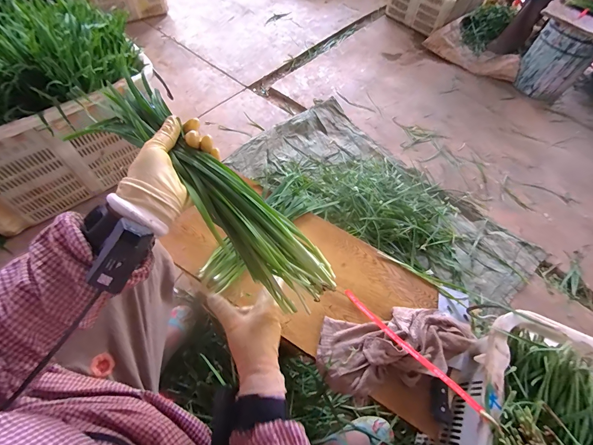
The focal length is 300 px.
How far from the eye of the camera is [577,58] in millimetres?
1370

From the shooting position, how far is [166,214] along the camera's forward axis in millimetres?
321

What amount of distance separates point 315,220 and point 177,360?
0.51m

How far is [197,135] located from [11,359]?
0.30 meters

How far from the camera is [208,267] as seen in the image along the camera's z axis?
673 millimetres

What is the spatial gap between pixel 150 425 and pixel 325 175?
37.55 inches

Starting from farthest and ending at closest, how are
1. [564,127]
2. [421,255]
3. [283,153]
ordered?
[564,127] → [283,153] → [421,255]

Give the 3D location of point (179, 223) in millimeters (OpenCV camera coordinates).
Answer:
(-283, 3, 715)

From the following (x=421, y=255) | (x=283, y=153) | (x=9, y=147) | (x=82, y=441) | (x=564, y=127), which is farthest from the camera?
(x=564, y=127)

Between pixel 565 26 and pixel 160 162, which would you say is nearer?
pixel 160 162

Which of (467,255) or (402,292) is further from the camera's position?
(467,255)

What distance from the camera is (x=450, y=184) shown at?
1.18m

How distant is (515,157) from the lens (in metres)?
1.32

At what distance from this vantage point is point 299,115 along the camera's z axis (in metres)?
1.28

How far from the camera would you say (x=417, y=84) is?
1499mm

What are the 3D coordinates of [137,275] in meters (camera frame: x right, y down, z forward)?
(-0.176, 0.059, 0.327)

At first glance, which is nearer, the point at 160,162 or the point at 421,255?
the point at 160,162

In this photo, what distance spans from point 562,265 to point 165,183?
1.33 meters

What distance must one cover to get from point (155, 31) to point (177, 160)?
1.63 m

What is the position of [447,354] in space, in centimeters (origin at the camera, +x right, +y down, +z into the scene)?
(31.5, 27.4, 61.6)

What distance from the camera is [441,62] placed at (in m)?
1.65

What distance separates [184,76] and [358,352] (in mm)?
1404

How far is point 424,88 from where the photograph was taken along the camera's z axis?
1490mm
